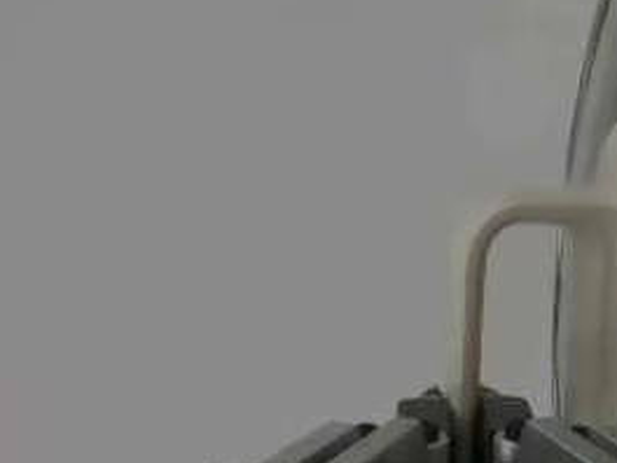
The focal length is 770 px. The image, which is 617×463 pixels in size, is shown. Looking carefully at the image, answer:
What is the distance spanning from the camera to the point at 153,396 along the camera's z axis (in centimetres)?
47.8

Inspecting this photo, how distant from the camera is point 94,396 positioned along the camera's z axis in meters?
0.478

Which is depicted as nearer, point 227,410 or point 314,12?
point 314,12

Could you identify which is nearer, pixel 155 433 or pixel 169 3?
pixel 169 3

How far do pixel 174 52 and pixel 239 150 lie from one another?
64 mm

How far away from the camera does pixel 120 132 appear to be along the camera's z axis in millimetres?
448

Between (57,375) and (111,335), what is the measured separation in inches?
1.54

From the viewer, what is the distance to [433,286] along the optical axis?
46.4cm

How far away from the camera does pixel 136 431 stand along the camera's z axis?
1.582 feet

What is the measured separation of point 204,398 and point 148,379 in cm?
3.4

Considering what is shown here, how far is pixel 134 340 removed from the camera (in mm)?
471

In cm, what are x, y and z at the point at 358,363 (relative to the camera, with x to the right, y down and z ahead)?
(3.2, 8.1, 47.5)

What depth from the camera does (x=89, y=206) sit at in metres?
0.457

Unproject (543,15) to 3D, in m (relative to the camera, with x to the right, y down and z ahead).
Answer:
(0.136, -0.125, 0.427)

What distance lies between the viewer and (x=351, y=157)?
17.62 inches

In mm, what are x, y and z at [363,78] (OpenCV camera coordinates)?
(32, -87, 438)

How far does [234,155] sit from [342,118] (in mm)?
65

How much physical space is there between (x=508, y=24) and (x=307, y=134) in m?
0.132

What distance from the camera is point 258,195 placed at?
0.452 m

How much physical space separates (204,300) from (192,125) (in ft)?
0.334

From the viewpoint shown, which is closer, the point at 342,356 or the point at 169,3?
the point at 169,3
